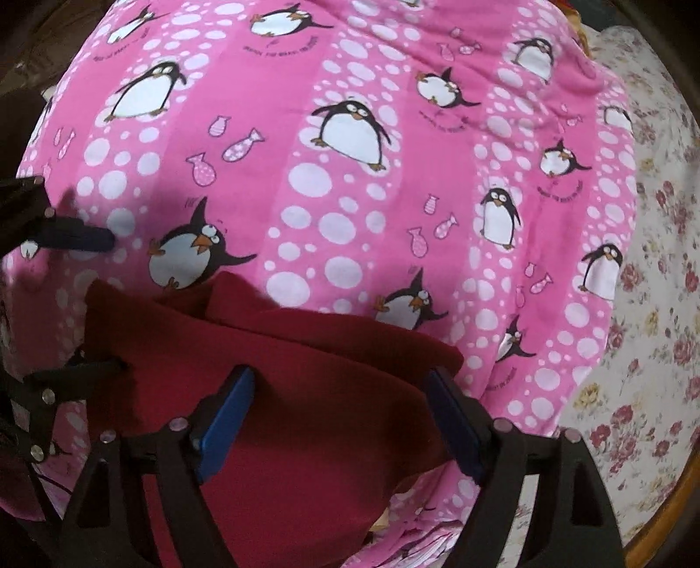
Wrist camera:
Query: which one closer to camera, the point at [384, 403] or the point at [532, 338]?
Result: the point at [384, 403]
Query: Which of these two is further from the camera: the point at [487, 385], the point at [379, 156]?
Result: the point at [487, 385]
Query: Find the depth of the point at [281, 296].
Result: 0.144 m
Query: What depth does the camera see the point at [384, 84] at?
Result: 0.150 m
